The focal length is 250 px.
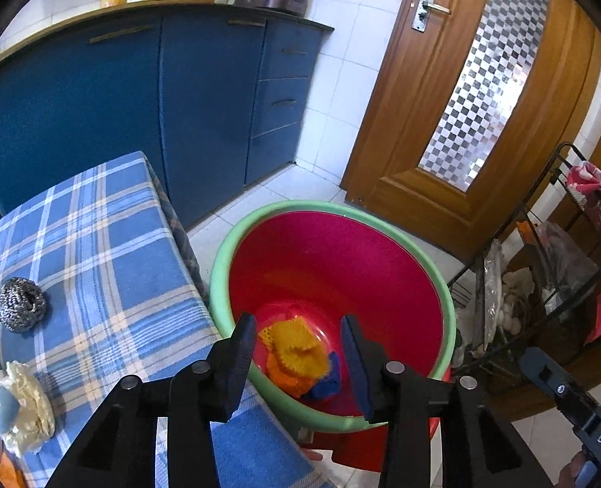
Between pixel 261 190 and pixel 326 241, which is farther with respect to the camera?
pixel 261 190

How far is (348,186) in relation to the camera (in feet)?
3.72

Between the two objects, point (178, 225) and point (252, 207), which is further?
point (252, 207)

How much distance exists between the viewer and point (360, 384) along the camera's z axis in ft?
0.24

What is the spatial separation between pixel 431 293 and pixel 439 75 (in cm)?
84.6

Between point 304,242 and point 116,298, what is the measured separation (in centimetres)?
22.9

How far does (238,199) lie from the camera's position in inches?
42.08

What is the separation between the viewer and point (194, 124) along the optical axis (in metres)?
0.62

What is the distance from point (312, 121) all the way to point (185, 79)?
0.76m

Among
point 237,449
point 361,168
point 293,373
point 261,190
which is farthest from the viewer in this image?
point 261,190

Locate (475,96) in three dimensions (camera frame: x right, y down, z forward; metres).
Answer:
(0.643, -0.557, 0.630)

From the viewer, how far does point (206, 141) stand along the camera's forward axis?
0.71 metres

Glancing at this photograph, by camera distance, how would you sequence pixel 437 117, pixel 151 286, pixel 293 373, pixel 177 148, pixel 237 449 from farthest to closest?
pixel 437 117 > pixel 177 148 > pixel 293 373 > pixel 151 286 > pixel 237 449

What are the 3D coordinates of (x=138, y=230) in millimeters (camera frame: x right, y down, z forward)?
(-147, -14, 192)

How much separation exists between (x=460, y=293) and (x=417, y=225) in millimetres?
394

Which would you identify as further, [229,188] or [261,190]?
[261,190]

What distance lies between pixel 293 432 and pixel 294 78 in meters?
1.15

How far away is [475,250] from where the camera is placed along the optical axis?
3.281 feet

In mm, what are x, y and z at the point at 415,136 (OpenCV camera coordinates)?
(452, -429, 844)

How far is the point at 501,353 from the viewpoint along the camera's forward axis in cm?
44.2

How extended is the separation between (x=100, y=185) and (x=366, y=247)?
351mm

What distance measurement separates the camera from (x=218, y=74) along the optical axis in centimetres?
57.4

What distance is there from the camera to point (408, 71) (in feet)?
2.24
